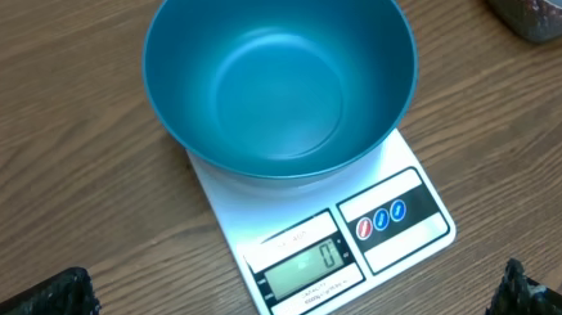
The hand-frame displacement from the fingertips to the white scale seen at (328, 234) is 2.0cm to the right, 11.2cm down and 16.4cm forward.
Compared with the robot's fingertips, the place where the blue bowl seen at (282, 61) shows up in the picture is higher.
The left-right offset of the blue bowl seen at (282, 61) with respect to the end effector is 1.4cm to the left.
